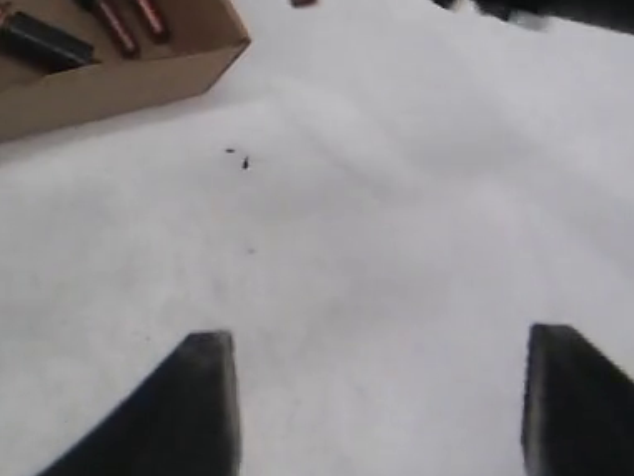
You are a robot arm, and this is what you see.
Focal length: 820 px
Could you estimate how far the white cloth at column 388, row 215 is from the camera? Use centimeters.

40.9 centimeters.

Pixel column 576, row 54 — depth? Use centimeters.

54.0 centimeters.

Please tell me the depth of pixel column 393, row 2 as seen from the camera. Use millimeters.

466 millimeters.

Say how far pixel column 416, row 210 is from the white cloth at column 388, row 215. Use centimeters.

1.9 centimeters.

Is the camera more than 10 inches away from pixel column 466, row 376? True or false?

True.

